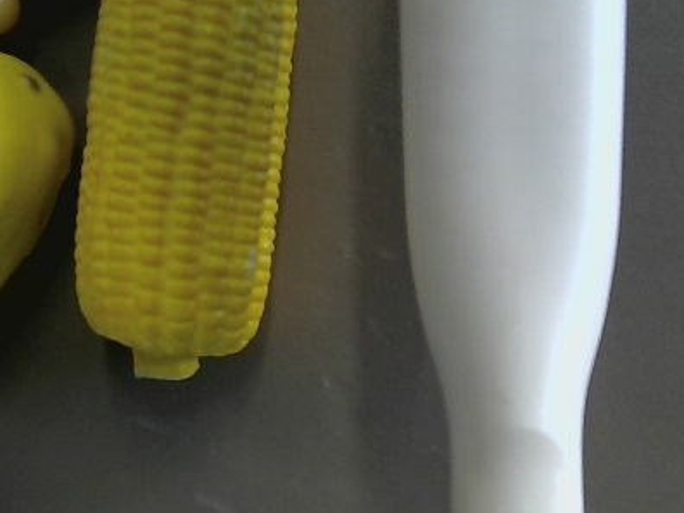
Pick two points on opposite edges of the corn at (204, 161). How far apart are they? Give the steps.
Physical span ≈ 5.2 cm
Endpoints: (84, 150), (281, 169)
Span in pixels = √((281 - 84)² + (169 - 150)²) = 198 px
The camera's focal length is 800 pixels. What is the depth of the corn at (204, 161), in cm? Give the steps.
Distance from the camera = focal length · physical span / span in pixels = 800 · 5.2 / 198 = 21.0 cm
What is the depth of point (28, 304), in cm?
25.8
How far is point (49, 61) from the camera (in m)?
0.247
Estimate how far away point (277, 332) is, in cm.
24.7
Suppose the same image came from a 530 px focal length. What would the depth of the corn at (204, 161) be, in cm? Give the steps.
Distance from the camera = focal length · physical span / span in pixels = 530 · 5.2 / 198 = 13.9 cm
